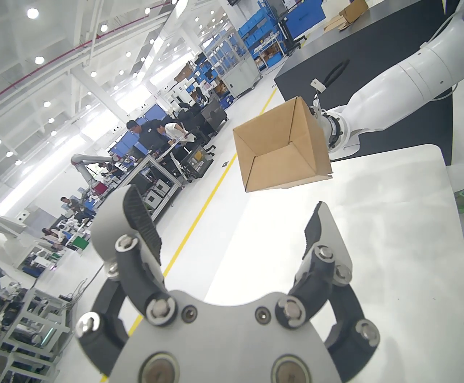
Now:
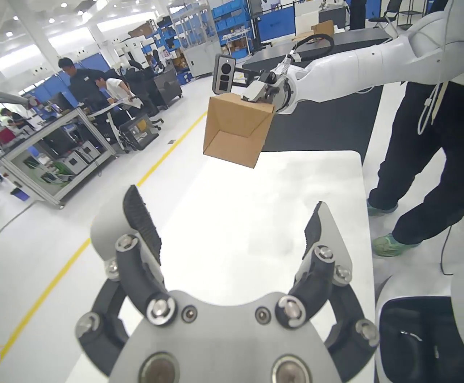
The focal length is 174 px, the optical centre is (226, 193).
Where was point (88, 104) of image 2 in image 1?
[154, 149]
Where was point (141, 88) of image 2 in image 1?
[192, 124]
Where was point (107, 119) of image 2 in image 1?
[171, 158]
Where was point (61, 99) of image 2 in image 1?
[135, 150]
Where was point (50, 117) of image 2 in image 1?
[129, 167]
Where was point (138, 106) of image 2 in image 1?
[192, 140]
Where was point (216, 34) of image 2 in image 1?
[247, 51]
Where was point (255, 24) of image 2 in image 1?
[283, 26]
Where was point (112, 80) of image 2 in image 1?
[168, 125]
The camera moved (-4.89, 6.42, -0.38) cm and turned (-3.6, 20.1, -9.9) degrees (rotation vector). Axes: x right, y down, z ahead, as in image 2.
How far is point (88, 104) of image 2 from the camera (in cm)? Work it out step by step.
Match in image 1: (154, 149)
Lens distortion: too large to triangulate
Estimated depth ≈ 245.8 cm
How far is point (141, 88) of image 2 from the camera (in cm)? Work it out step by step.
Match in image 1: (192, 124)
Lens distortion: small
With the camera's turn undone = (192, 124) rotated by (3.6, -20.1, 9.9) degrees = (135, 89)
Shift in x = 135 − 141 = -6 px, too small to triangulate
Estimated depth ≈ 318.0 cm
